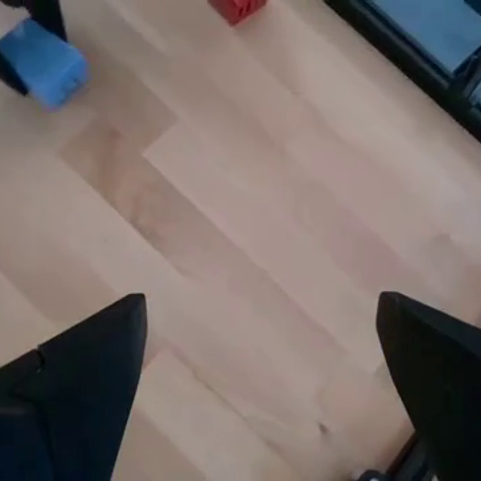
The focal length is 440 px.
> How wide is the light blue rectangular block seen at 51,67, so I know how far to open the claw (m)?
0.044
